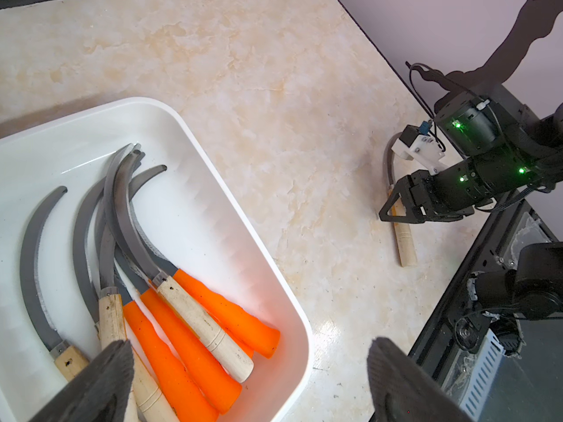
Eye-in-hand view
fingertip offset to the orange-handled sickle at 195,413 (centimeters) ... left by 5.1, down by 23.1, forward by 10.6
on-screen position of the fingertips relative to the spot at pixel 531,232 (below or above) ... below
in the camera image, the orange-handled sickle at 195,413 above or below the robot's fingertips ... below
